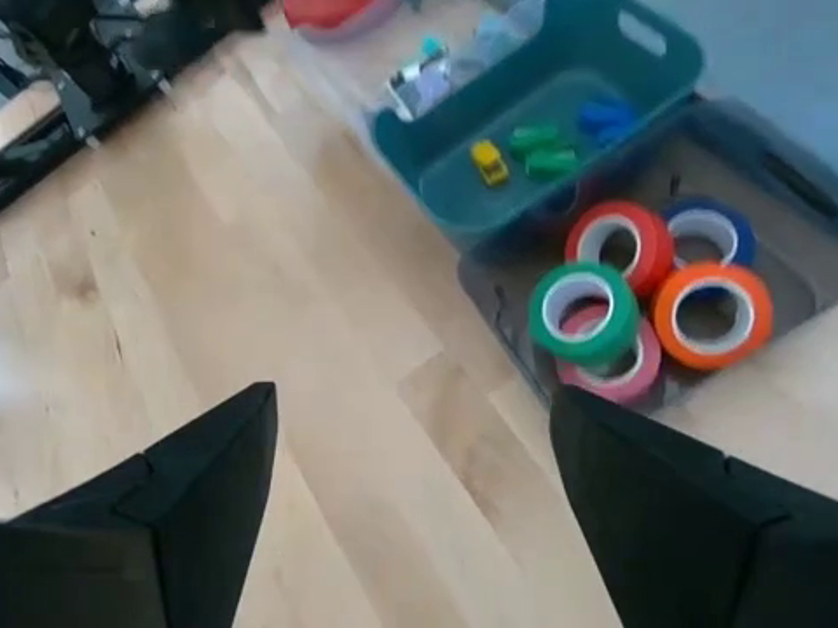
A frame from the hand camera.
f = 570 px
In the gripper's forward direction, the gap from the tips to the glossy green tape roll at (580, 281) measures 23.7 centimeters.
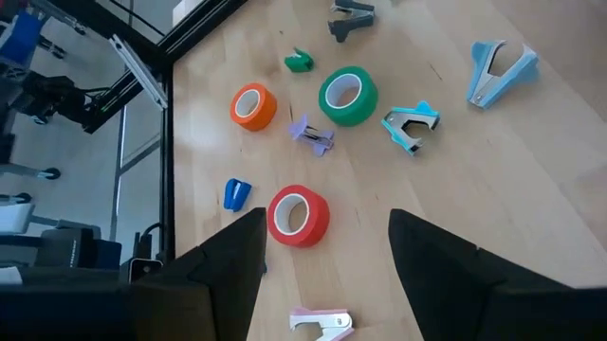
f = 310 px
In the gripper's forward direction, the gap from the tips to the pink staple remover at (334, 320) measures 10.7 centimeters.
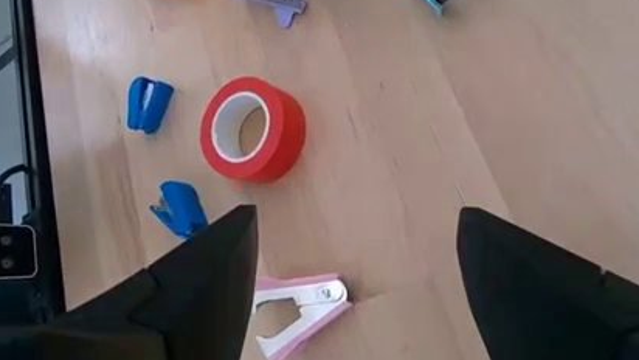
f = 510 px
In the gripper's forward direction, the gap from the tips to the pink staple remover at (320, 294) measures 12.5 centimeters.
